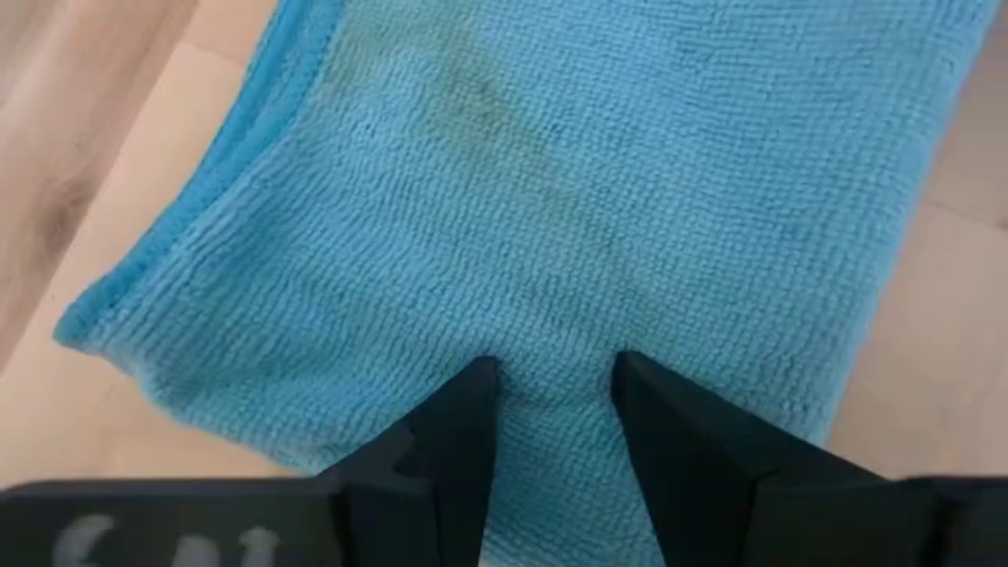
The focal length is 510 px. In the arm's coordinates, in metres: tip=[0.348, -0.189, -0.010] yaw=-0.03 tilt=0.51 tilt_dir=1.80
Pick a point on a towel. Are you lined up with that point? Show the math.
Towel: pixel (547, 183)
Spot straight below the gripper: (555, 378)
Gap right in the picture ≈ 0.000 m
Gap up in the picture ≈ 0.042 m
Picture right, in the arm's axes = (cos(yaw), sin(yaw)) = (cos(-0.03), sin(-0.03)) = (1.000, -0.030)
Picture up, in the arm's axes = (-sin(yaw), cos(yaw)) = (0.030, 1.000)
Move = gap right · picture right + gap up · picture up = 0.000 · (1.000, -0.030) + 0.042 · (0.030, 1.000) = (0.001, 0.042) m
Target = tip + move = (0.348, -0.189) + (0.001, 0.042) = (0.349, -0.147) m
Length of the move = √(0.001² + 0.042²) = 0.042 m
Lined up (within 0.02 m)? 0.042 ≥ 0.02, so no
